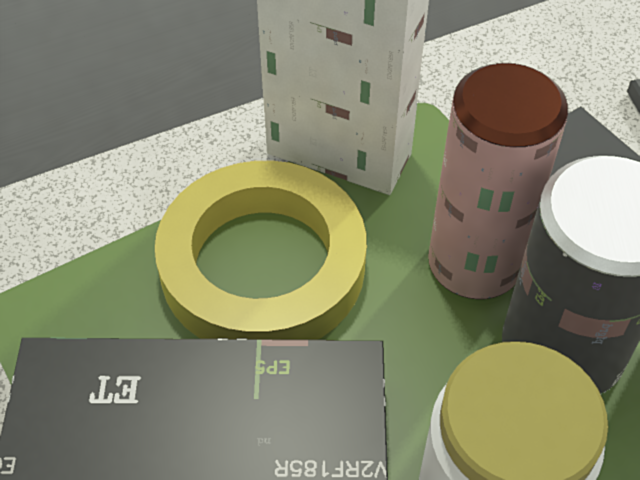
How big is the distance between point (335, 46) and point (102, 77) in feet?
1.716

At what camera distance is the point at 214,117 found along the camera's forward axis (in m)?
0.628

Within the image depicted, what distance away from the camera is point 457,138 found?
0.459 metres

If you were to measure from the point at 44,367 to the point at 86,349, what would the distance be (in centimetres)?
2.1

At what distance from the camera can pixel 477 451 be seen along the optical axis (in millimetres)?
385

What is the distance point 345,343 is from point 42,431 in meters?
0.149

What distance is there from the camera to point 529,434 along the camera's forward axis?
389 mm

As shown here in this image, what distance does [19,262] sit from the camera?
1.843 ft

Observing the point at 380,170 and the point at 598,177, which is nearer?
the point at 598,177

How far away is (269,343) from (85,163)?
19.4cm

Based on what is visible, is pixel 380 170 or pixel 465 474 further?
pixel 380 170

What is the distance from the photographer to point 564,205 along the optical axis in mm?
431

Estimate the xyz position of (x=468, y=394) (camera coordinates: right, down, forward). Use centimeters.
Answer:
(6.0, 6.2, 39.9)

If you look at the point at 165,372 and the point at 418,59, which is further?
the point at 418,59

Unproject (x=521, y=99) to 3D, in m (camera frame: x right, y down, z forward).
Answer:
(0.092, -0.064, 0.452)

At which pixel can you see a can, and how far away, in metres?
(494, 176), 0.459 metres

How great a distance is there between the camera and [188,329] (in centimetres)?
53.5

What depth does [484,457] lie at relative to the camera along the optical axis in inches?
15.09
